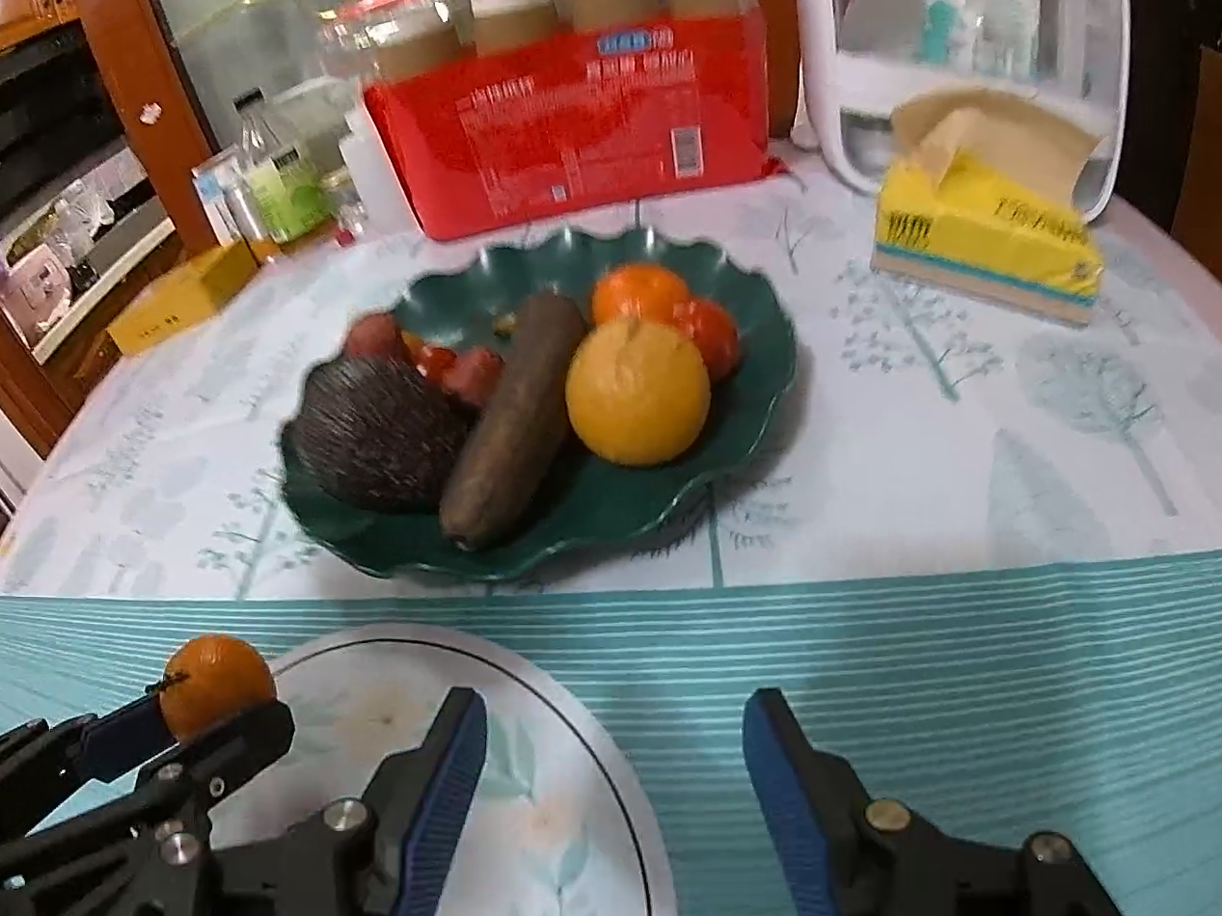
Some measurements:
Prompt: farther from camera: the yellow tissue pack seen at x=978, y=216 or the yellow fruit seen at x=636, y=390?
Response: yellow tissue pack

Prompt: Measure the width of the yellow fruit seen at x=636, y=390 from the image. Report lengths in centimeters. Digits only.
Response: 5.0

Prompt: Looking at this photo, what's the depth of the green plate in centimeters? Digits only.
Response: 21.3

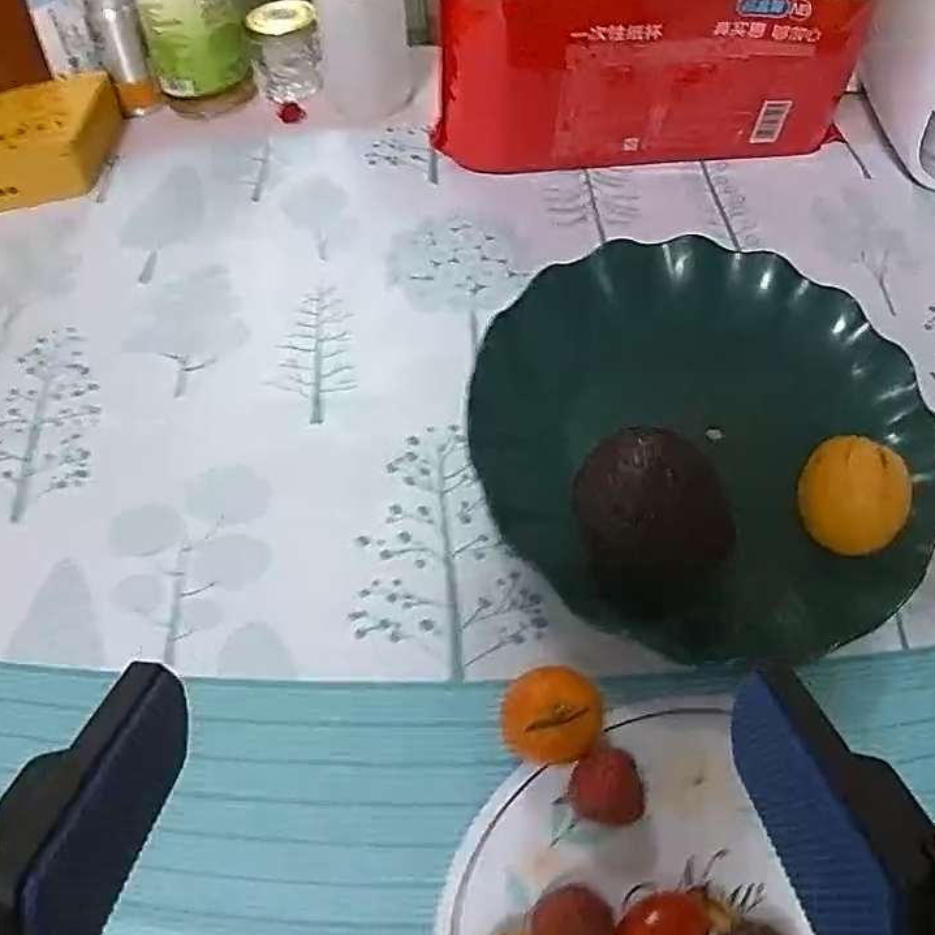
Prompt: Measure the width of the small orange seen at x=552, y=711 from the image. Report lengths in centimeters. Digits only.
Response: 3.8

Prompt: Looking at this photo, what's the depth of the dark bumpy avocado in centimeters? Digits only.
Response: 30.4

